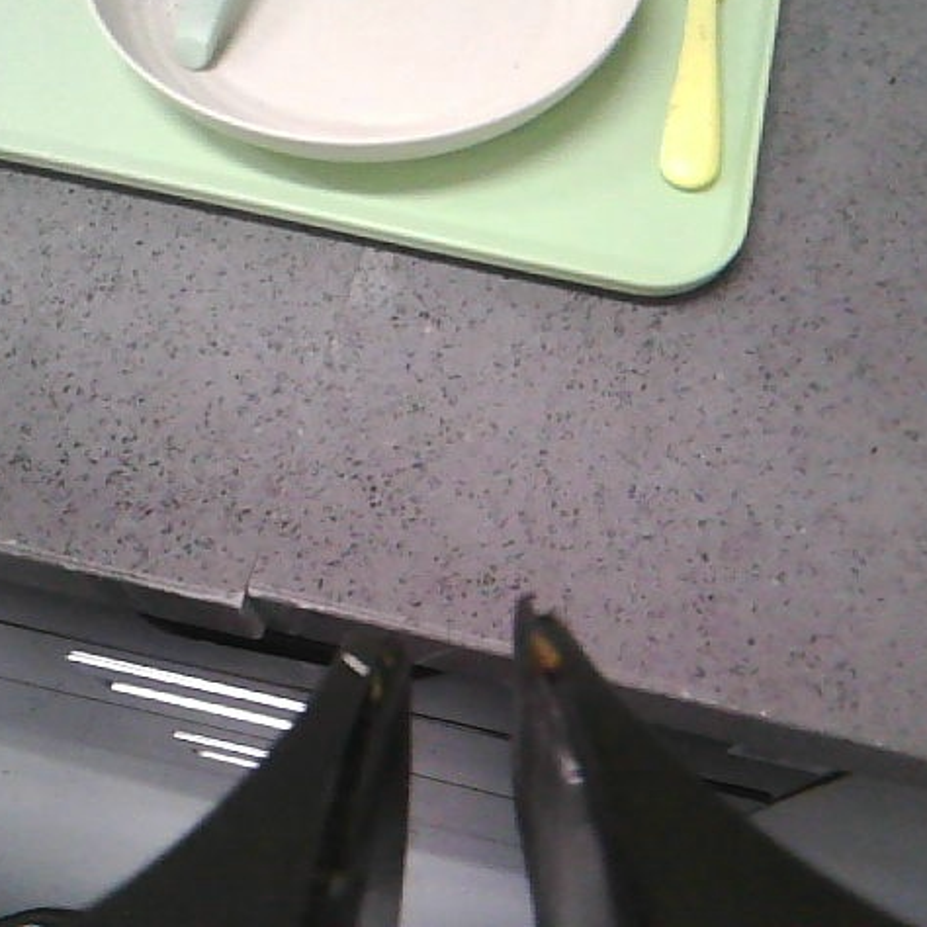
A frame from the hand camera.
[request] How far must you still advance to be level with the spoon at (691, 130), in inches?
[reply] 11.5 inches
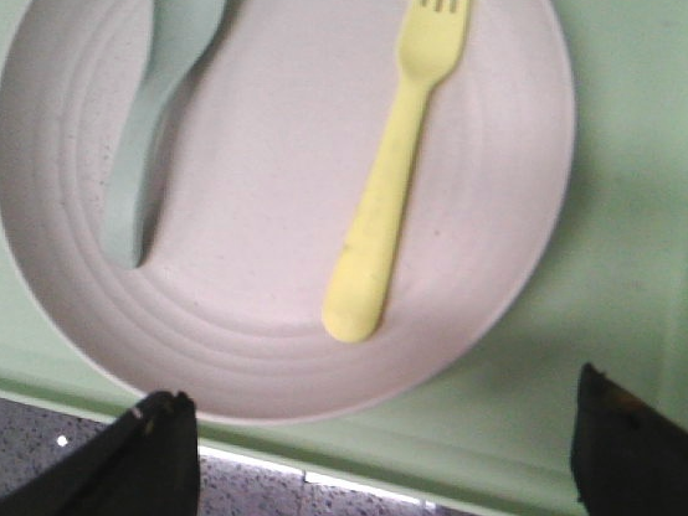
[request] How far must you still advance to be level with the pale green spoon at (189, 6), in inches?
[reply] 7.4 inches
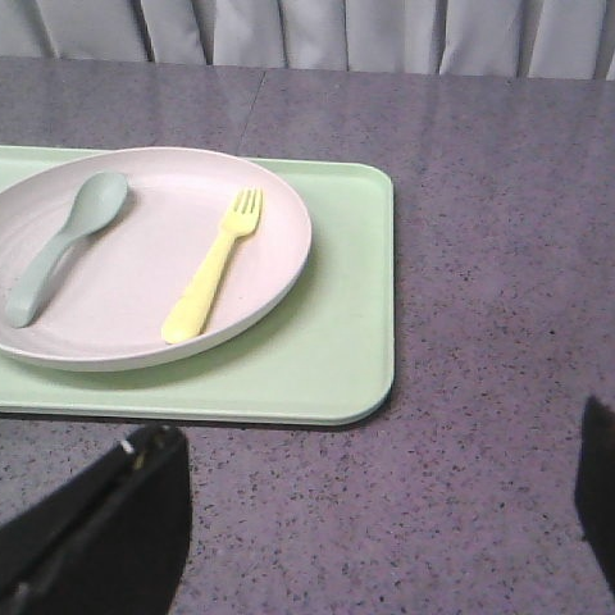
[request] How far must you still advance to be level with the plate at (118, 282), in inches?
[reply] 11.3 inches
